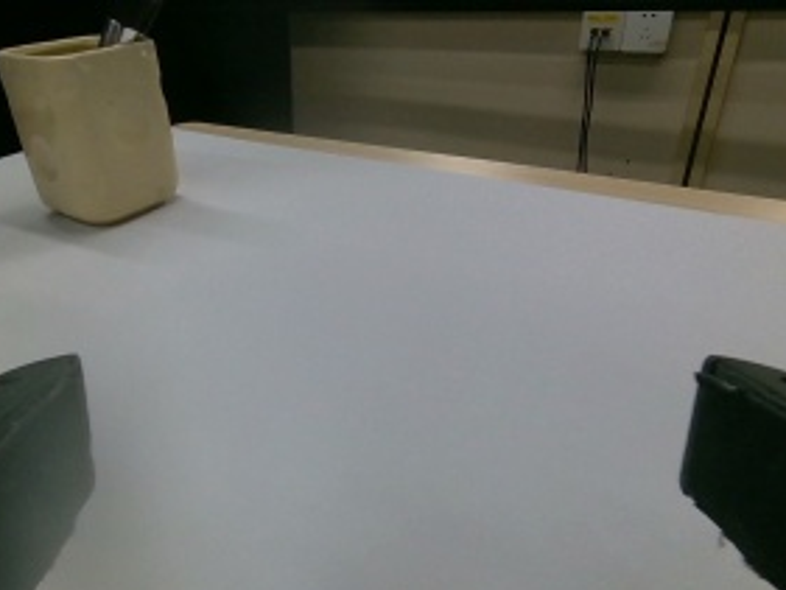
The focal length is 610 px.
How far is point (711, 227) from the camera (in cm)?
34.7
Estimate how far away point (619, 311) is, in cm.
27.9
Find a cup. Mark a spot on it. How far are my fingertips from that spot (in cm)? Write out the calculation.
Where the fingertips would meet: pixel (377, 370), depth ≈ 11.2 cm
Cup: pixel (90, 132), depth ≈ 37.7 cm
Ahead = object depth - fingertip depth = 37.7 - 11.2 = 26.5 cm
Right of the fingertips ≈ -15.7 cm
Down from the fingertips ≈ -13.2 cm
Total distance = sqrt(ahead^2 + right^2 + down^2) = sqrt(26.5^2 + (-15.7)^2 + (-13.2)^2) = 33.5 cm
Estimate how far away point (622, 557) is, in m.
0.172
